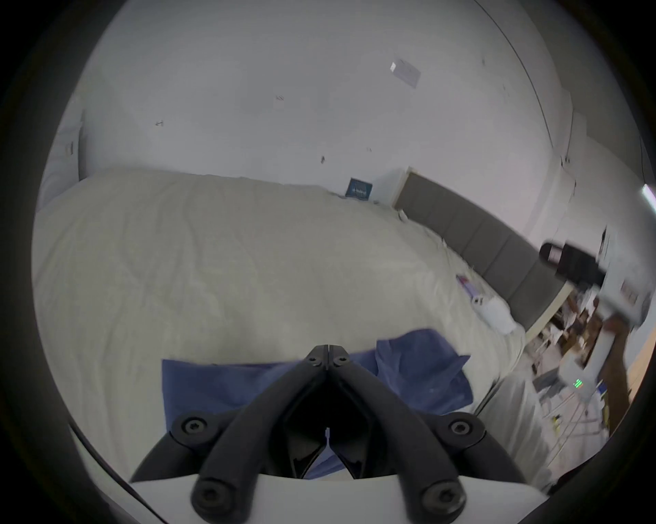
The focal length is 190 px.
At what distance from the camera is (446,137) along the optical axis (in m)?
1.14

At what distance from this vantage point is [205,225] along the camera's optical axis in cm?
42.8

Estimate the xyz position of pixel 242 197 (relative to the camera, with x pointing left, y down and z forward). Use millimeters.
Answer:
(318, -240, 651)

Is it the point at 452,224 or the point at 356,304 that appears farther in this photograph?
the point at 452,224

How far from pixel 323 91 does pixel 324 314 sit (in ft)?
3.64

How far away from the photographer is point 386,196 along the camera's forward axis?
4.388 ft

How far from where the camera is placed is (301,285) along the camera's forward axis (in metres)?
0.39

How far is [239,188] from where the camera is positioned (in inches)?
28.45

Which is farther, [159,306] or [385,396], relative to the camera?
[159,306]

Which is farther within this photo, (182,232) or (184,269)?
(182,232)

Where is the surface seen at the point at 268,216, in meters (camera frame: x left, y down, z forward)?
(0.186, -0.141, 0.578)

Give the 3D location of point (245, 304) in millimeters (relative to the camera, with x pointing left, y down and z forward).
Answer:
(137, 70, 300)

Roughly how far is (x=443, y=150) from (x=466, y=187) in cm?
55.9

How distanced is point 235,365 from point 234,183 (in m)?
0.80

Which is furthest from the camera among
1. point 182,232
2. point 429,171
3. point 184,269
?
point 429,171

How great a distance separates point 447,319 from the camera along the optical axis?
0.45 meters

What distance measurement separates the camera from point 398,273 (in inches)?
21.52

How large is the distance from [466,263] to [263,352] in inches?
36.32

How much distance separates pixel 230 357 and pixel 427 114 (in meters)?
1.64

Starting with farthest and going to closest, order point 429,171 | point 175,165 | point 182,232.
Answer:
point 429,171
point 175,165
point 182,232

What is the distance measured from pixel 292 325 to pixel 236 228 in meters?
0.31

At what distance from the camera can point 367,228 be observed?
29.92 inches

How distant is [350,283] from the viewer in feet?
1.45
